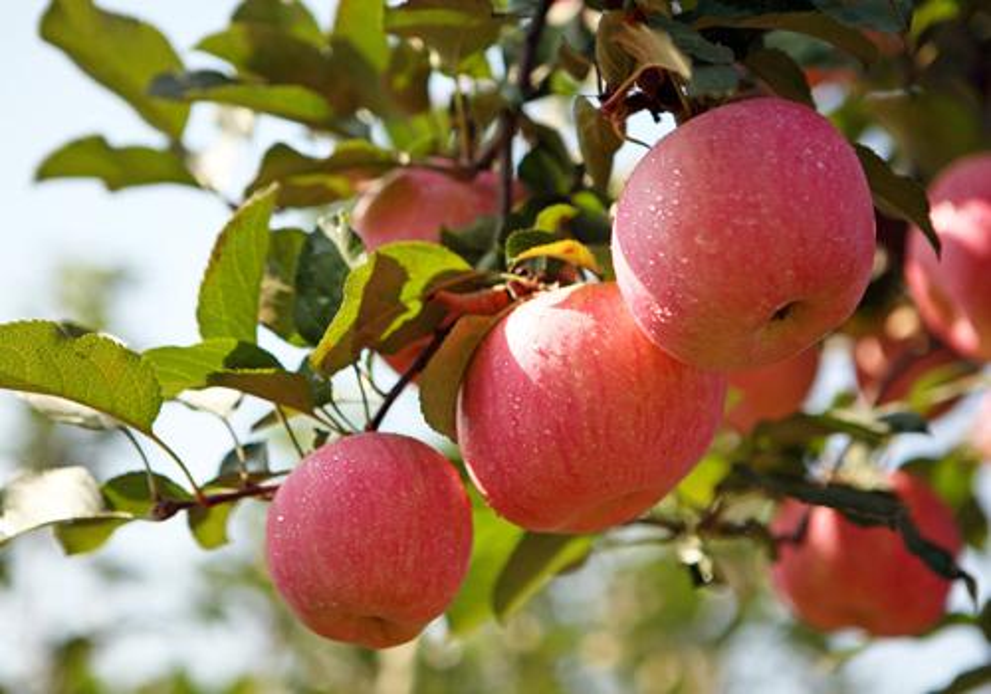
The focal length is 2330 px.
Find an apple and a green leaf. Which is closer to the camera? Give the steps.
Apple: at (744, 234), depth ≈ 66.3 cm
Green leaf: at (246, 96), depth ≈ 90.2 cm
Comparison: 66.3 < 90.2
Closer: apple
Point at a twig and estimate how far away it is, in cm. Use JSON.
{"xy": [213, 500], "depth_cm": 78.4}
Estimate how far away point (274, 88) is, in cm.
91.1
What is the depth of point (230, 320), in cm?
79.4
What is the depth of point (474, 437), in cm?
72.8
